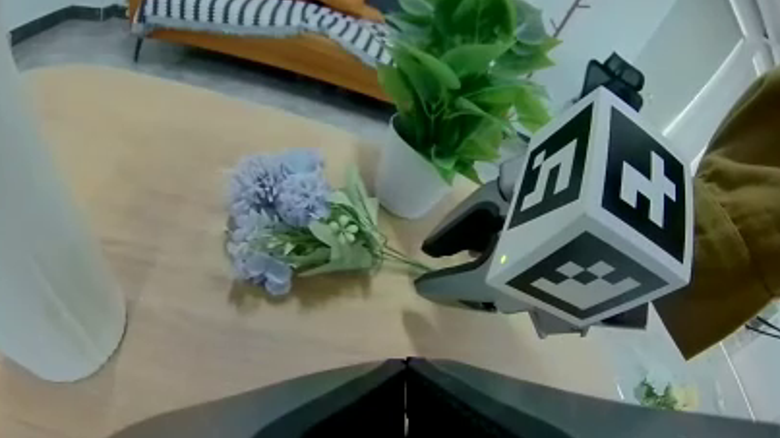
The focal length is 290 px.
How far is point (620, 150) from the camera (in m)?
0.098
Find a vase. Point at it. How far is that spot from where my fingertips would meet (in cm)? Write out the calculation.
Where the fingertips would meet: pixel (425, 348), depth ≈ 11.0 cm
Vase: pixel (411, 187), depth ≈ 33.1 cm
Forward = object depth - fingertip depth = 33.1 - 11.0 = 22.1 cm
Right of the fingertips ≈ -0.1 cm
Down from the fingertips ≈ -8.3 cm
Distance = √(forward² + right² + down²) = √(22.1² + (-0.1)² + (-8.3)²) = 23.6 cm
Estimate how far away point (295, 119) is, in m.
0.424
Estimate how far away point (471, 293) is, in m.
0.190
